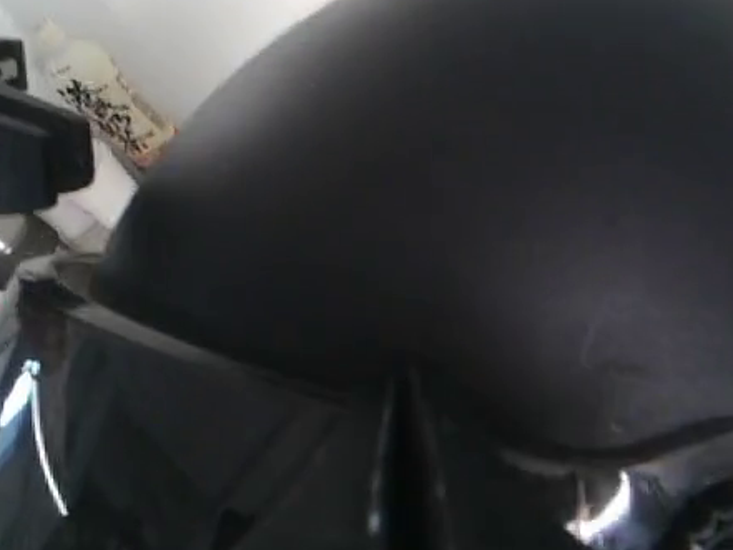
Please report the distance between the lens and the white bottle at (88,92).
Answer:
approx. 769 mm
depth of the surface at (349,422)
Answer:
approx. 100 mm
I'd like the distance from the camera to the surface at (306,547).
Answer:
approx. 75 mm
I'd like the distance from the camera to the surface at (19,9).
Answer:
approx. 735 mm
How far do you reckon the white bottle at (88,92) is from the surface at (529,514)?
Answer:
approx. 766 mm
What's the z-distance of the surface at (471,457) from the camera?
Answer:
approx. 91 mm
